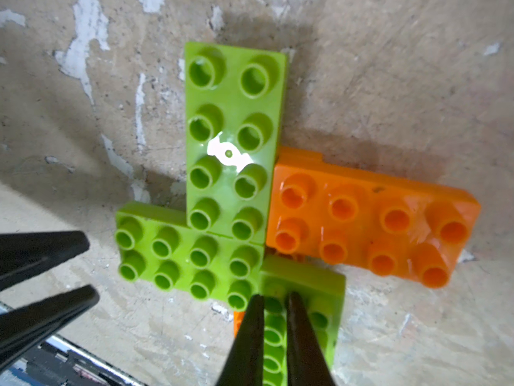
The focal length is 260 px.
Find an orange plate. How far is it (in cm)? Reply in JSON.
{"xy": [372, 218], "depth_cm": 8.4}
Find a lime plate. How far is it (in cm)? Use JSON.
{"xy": [305, 282], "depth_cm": 9.3}
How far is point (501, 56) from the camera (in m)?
0.08
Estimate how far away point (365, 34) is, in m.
0.09
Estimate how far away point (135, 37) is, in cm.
10.1
